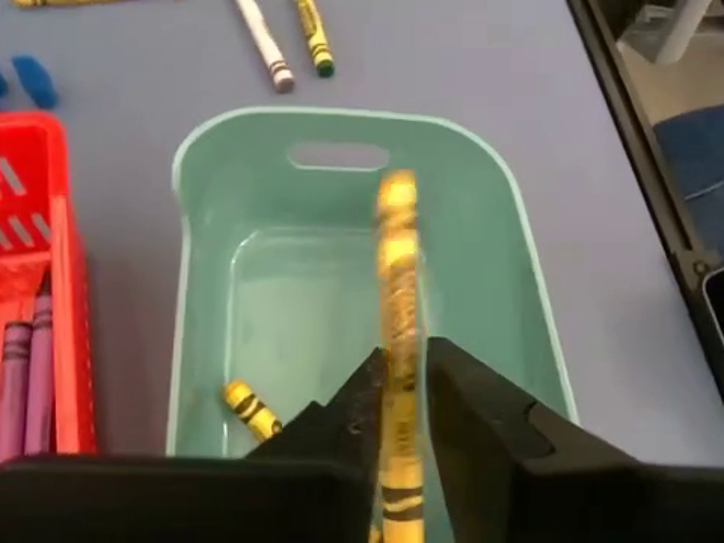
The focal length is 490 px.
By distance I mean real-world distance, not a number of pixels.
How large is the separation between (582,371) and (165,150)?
0.638 ft

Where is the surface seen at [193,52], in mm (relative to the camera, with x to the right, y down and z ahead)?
(-80, -104, 229)

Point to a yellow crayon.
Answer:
(397,287)

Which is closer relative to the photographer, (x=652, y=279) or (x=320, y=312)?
(x=320, y=312)

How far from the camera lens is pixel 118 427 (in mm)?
157

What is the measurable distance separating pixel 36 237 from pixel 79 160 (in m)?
0.043

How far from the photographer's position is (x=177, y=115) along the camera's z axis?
212 millimetres

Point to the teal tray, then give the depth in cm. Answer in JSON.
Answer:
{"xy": [343, 128], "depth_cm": 15.5}

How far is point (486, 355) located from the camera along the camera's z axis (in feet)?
0.522

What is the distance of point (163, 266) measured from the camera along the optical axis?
182mm

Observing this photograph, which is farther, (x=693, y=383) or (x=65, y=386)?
(x=693, y=383)

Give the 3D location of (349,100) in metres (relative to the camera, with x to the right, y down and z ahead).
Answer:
(-0.006, -0.082, 0.234)

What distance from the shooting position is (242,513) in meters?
0.036

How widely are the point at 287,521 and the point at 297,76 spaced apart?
230mm

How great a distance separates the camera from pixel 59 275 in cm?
11.7

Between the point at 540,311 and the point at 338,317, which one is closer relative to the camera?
the point at 540,311

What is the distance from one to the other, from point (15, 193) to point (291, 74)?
0.133 metres

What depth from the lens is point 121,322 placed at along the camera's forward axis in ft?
0.560

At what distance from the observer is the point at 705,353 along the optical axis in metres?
0.211
